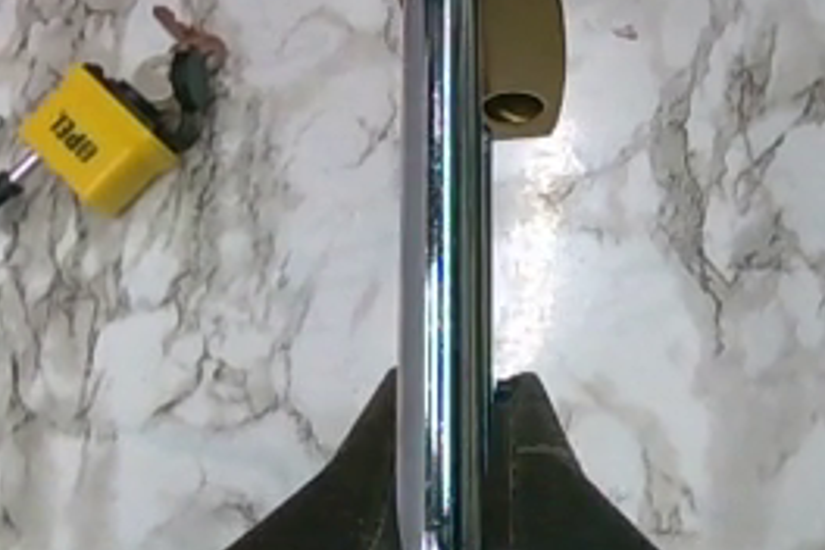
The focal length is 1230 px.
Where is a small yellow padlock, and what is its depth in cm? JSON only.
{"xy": [107, 139], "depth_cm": 42.7}
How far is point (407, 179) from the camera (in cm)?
10.2
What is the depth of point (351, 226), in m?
0.436
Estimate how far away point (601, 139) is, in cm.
43.9
